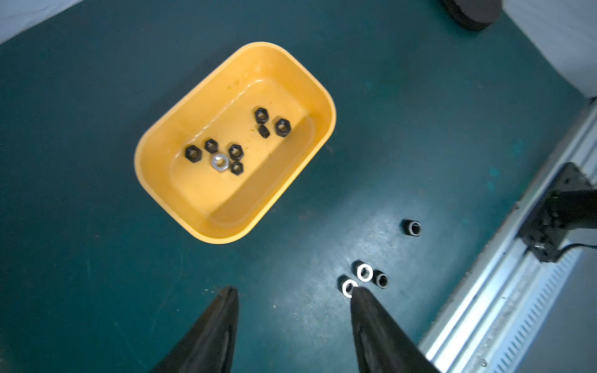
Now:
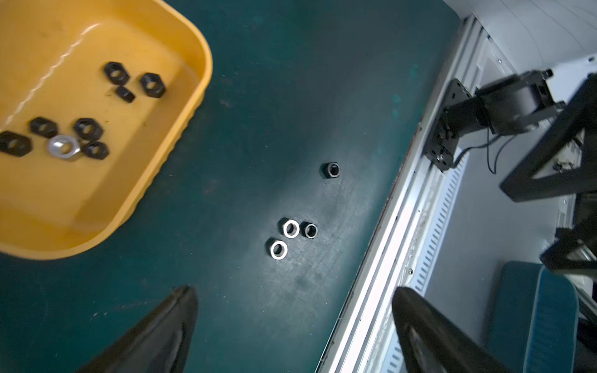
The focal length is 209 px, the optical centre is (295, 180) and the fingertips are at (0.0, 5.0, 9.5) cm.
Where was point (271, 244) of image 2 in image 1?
[344, 281]
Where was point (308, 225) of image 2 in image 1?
[381, 274]
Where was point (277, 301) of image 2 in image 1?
[338, 336]
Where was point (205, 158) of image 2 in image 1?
[306, 190]
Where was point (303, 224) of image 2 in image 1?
[376, 272]
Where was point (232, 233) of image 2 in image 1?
[313, 260]
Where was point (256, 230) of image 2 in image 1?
[332, 264]
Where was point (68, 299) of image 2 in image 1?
[194, 271]
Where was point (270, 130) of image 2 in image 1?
[362, 178]
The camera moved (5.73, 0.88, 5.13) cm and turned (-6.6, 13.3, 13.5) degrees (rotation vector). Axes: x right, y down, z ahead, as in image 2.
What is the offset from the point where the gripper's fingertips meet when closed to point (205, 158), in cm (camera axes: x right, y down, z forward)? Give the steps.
In image 1: (306, 190)
Lens distortion: small
Corrected for the turn = (306, 190) rotated by (6.6, -13.3, -13.5) degrees = (257, 169)
Parallax in x = 257 - 205 = 52 px
Pixels from centre = 257 - 295 = -38 px
Depth = (focal length * move right - pixels from centre * move ahead) / parallax = (209 * 5.73 - (-38) * 5.13) / 52 = (1197.57 - (-194.94)) / 52 = 1392.51 / 52 = 26.8 cm
Right of the camera ≈ -11.5 cm
Down from the camera ≈ -2.7 cm
Offset = (right, down, depth) - fingertips = (-11.5, -2.7, 26.8) - (0.0, 5.0, 9.5) = (-11.5, -7.7, 17.3) cm
Would closing now pinch that exact spot? no
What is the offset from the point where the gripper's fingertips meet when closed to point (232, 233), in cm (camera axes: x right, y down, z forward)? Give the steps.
In image 1: (313, 260)
Lens distortion: small
Corrected for the turn = (313, 260) rotated by (6.6, -13.3, -13.5) degrees = (280, 233)
Parallax in x = 280 - 232 = 48 px
Pixels from centre = 280 - 295 = -15 px
Depth = (focal length * move right - pixels from centre * move ahead) / parallax = (209 * 5.73 - (-15) * 5.13) / 48 = (1197.57 - (-76.95)) / 48 = 1274.52 / 48 = 26.6 cm
Right of the camera ≈ -8.0 cm
Down from the camera ≈ 6.3 cm
Offset = (right, down, depth) - fingertips = (-8.0, 6.3, 26.6) - (0.0, 5.0, 9.5) = (-8.0, 1.3, 17.1) cm
Would closing now pinch that exact spot? no
